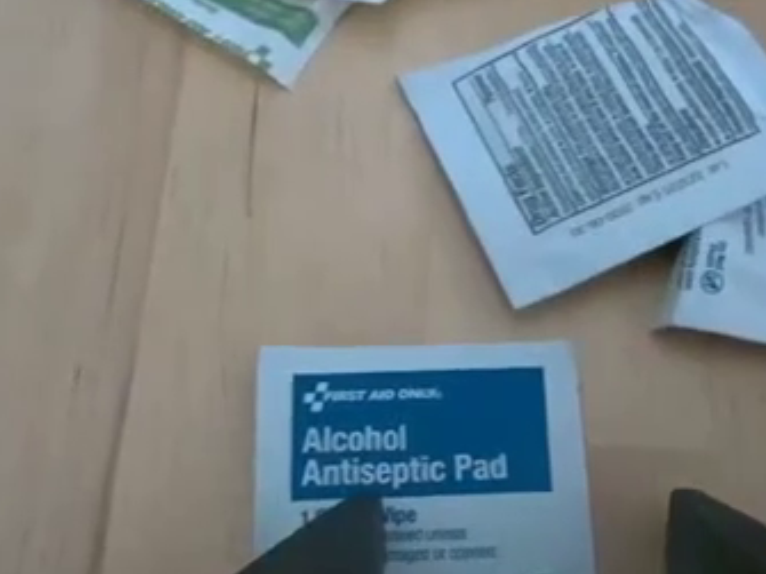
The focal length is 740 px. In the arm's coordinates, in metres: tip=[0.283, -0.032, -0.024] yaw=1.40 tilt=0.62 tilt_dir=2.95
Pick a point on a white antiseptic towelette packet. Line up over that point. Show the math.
White antiseptic towelette packet: at (437, 426)
Where the gripper would land: (531, 520)
Gap right in the image: about -0.014 m
Gap up in the image: about 0.013 m
Image right, in the arm's axes = (cos(yaw), sin(yaw)) = (cos(1.40), sin(1.40)) = (0.170, 0.985)
Image up, in the arm's axes = (-sin(yaw), cos(yaw)) = (-0.985, 0.170)
Move = gap right * image right + gap up * image up = -0.014 * (0.170, 0.985) + 0.013 * (-0.985, 0.170) = (-0.015, -0.012) m
Goal = tip + move = (0.283, -0.032) + (-0.015, -0.012) = (0.268, -0.044) m
Distance to move = sqrt((-0.015)^2 + (-0.012)^2) = 0.019 m
Lined up before the move (within 0.02 m)? 0.019 < 0.02, so yes
